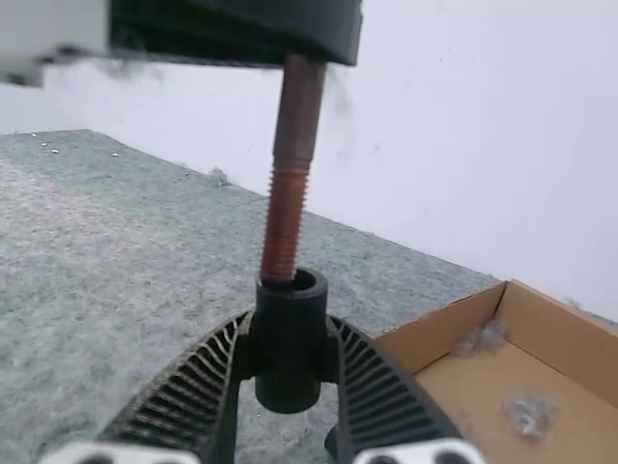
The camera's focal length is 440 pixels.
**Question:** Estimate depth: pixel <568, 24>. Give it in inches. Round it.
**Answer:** Approx. 11 inches.

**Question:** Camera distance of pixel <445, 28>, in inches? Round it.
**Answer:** Approx. 13 inches.

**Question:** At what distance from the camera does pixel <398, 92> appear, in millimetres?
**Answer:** Approx. 356 millimetres.

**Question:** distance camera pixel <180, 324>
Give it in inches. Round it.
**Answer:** Approx. 10 inches.

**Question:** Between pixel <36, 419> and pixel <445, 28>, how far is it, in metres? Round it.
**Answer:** Approx. 0.34 metres.

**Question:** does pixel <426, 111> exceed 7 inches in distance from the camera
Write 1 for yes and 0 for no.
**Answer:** 1

